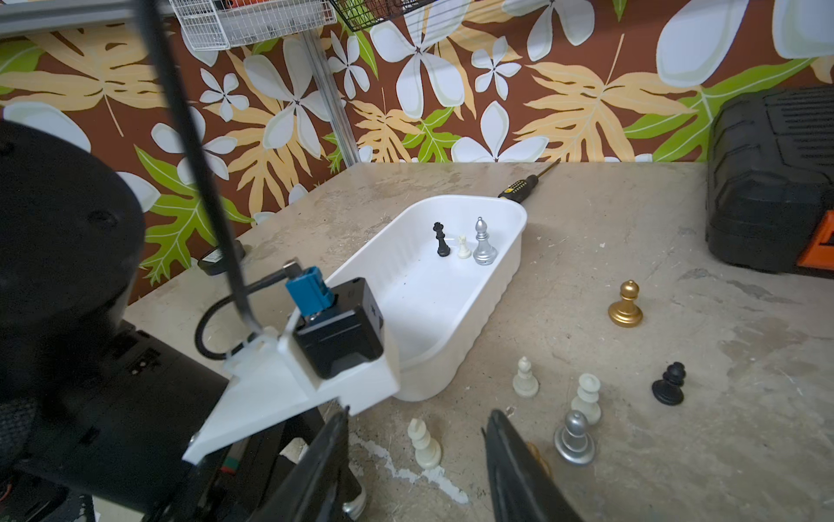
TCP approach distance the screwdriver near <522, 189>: 0.390 meters
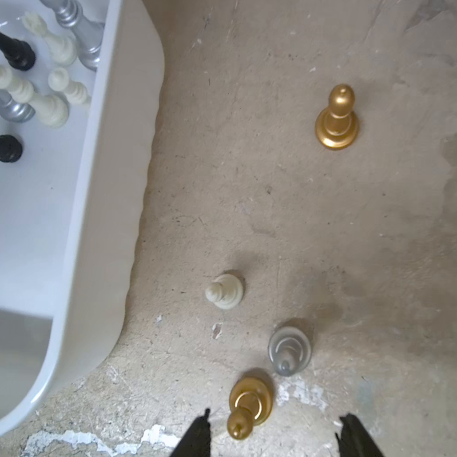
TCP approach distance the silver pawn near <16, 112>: 0.153 meters
